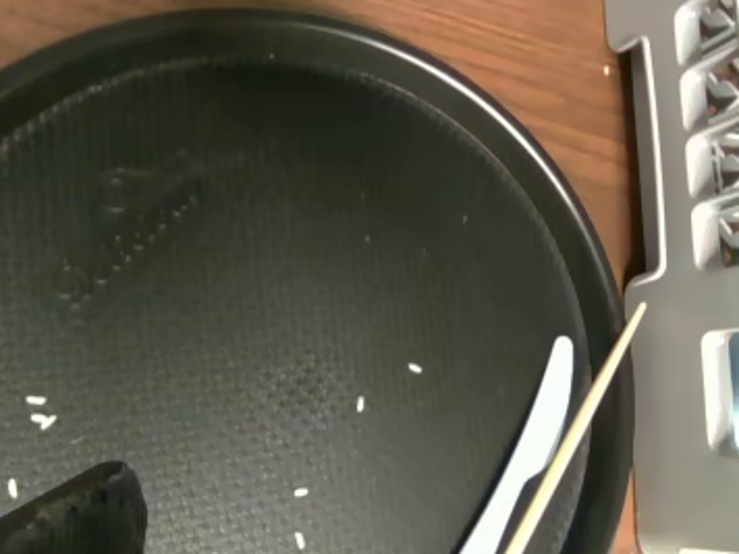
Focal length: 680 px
What's the camera's distance to the round black tray @ (210, 194)?
12.7 in.
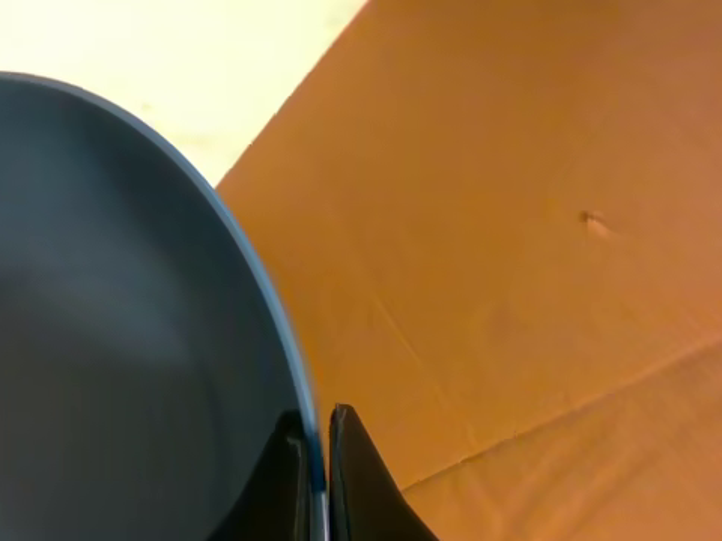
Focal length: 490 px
What's the camera's distance to the dark blue plate @ (38, 301)?
6.1 in.
